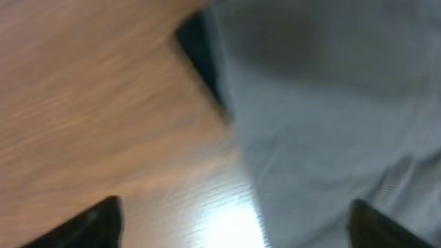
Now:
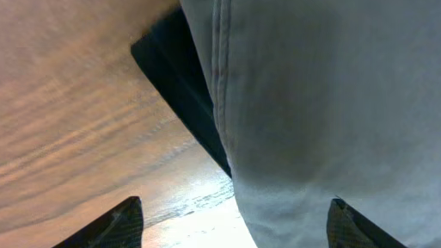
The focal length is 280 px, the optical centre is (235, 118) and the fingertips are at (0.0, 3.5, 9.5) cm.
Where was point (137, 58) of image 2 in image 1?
[180, 38]
